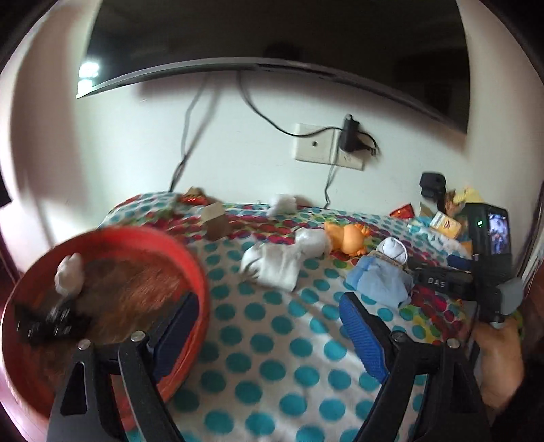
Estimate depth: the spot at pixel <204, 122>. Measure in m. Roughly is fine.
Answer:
0.40 m
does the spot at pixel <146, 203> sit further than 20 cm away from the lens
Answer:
Yes
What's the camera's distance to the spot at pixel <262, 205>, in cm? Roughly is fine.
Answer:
50 cm
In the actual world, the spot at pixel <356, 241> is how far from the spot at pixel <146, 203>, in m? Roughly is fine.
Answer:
0.43 m
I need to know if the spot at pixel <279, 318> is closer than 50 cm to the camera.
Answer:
Yes
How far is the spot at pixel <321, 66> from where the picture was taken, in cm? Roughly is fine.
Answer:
27 cm
